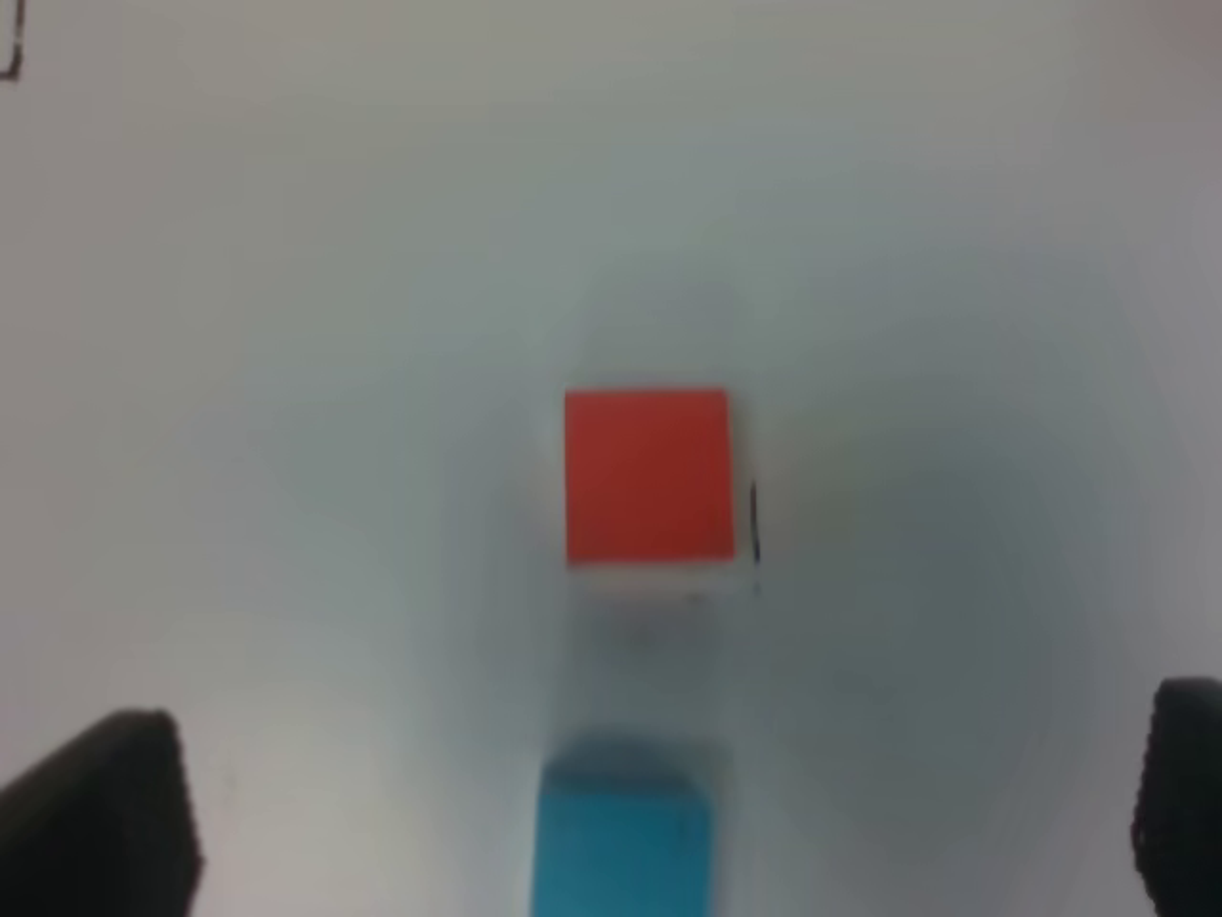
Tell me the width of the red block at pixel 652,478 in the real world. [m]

0.039 meters

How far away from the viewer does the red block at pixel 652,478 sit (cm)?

27.2 centimeters

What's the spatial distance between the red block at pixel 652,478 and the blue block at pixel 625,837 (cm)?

8.1 centimeters

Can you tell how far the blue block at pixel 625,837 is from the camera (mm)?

262 millimeters

